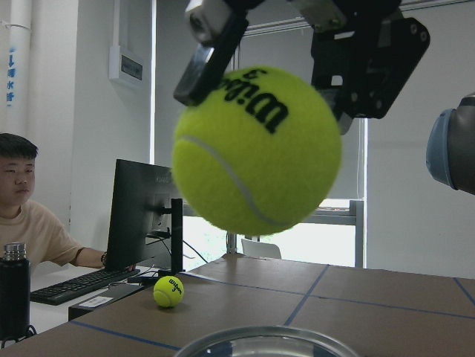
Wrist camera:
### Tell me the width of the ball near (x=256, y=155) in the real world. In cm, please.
Around 6.8 cm across.

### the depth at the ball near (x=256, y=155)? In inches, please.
It's roughly 4.9 in from the lens.

